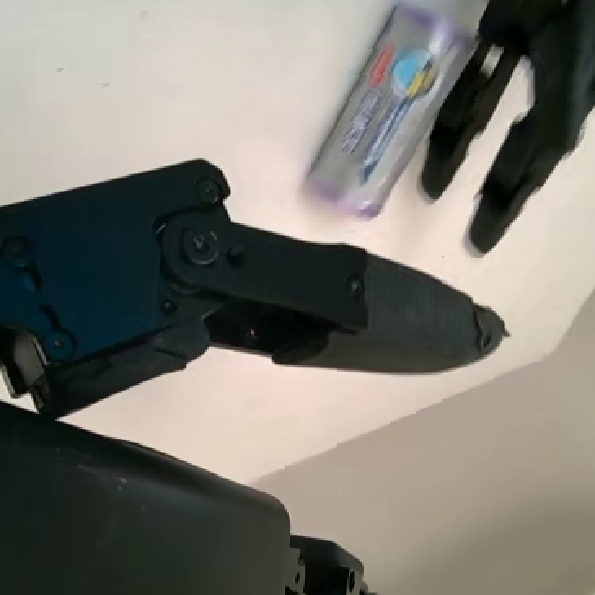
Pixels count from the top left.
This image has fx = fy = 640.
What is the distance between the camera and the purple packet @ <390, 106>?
35.0 centimetres
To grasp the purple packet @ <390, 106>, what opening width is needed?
4.8 centimetres
